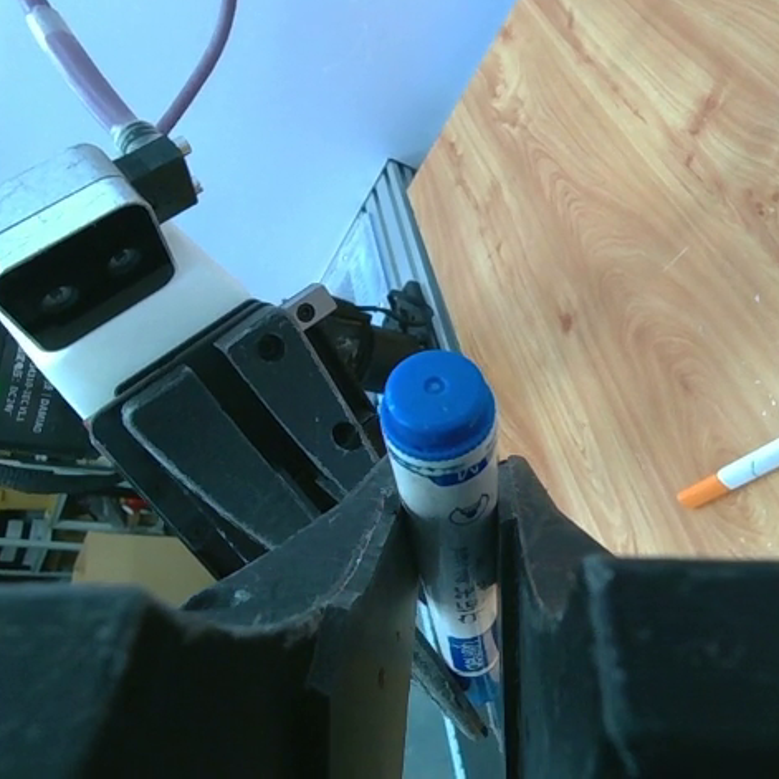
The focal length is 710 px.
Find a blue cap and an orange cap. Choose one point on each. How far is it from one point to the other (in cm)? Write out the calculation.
Blue cap: at (439, 397), depth ≈ 9.0 cm
Orange cap: at (707, 490), depth ≈ 38.7 cm
Gap in the image plane ≈ 13.9 cm
Depth gap = 38.7 − 9.0 = 29.7 cm
Straight-line distance = √(gap in the image plane² + depth gap²) = √(13.9² + 29.7²) = 32.8 cm
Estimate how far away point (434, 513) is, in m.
0.103
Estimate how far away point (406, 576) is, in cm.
10.6
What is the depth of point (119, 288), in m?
0.195
